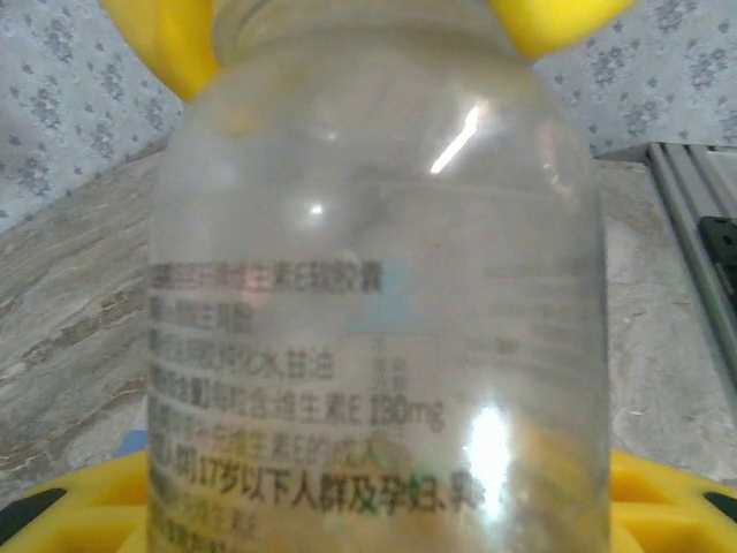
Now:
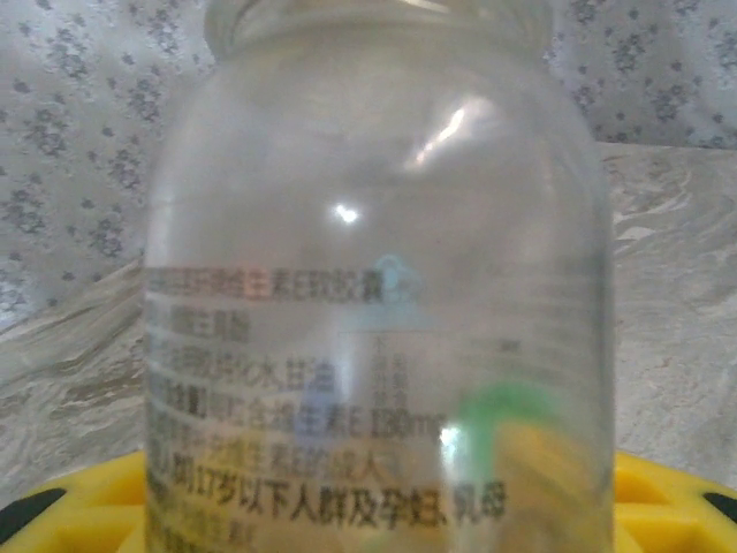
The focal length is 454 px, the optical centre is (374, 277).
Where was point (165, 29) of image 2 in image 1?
out of view
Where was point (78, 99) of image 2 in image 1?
out of view
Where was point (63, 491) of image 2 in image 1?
on the gripper
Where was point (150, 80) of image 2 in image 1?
out of view
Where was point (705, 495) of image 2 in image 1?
on the gripper
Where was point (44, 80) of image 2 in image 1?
out of view
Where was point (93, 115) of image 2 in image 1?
out of view
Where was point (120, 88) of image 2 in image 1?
out of view
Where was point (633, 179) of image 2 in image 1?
hidden
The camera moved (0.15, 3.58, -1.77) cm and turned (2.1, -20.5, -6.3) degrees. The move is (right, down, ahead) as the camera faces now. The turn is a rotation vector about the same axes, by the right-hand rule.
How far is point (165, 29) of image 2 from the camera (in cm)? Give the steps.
Match in image 1: out of view, so can't triangulate
Depth: about 54.6 cm
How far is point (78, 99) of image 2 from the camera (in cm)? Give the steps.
Match in image 1: out of view, so can't triangulate
Depth: about 49.1 cm
